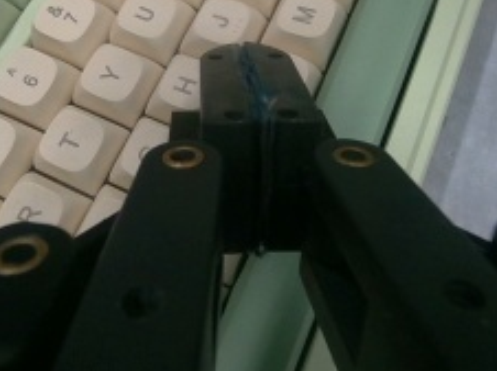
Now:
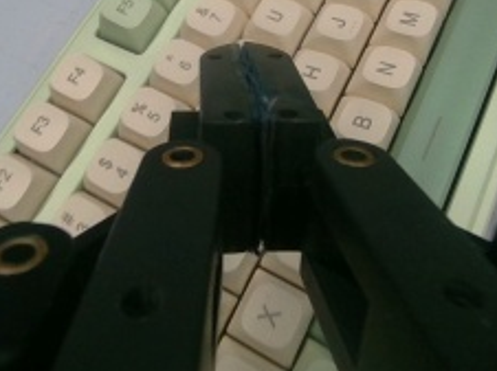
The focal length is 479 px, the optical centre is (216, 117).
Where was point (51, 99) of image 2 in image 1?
out of view
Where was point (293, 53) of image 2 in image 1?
[171, 60]
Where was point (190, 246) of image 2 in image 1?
on the gripper
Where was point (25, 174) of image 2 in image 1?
out of view
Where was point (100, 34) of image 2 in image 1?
out of view
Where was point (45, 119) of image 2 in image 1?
out of view
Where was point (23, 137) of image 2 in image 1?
out of view
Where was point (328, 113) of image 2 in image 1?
hidden
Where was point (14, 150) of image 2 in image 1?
out of view
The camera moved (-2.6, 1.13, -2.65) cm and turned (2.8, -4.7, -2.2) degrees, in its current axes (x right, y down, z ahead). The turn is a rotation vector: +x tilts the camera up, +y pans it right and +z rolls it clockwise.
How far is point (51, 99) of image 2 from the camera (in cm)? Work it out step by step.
Same point in image 1: out of view, so can't triangulate
Depth ≈ 15.0 cm
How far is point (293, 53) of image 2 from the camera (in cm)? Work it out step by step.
Same point in image 1: (171, 60)
Lens distortion: small
With the camera's turn undone = (171, 60) rotated by (-2.8, 4.7, 2.2) degrees = (212, 83)
Parallax in x = 212 - 293 = -81 px
Pixels from centre = 212 - 216 = -4 px
Depth = (focal length * move right - pixels from centre * move ahead) / parallax = (479 * (-2.6) - (-4) * (-2.65)) / (-81) = (-1245.4 - 10.6) / (-81) = -1256 / (-81) = 15.5 cm
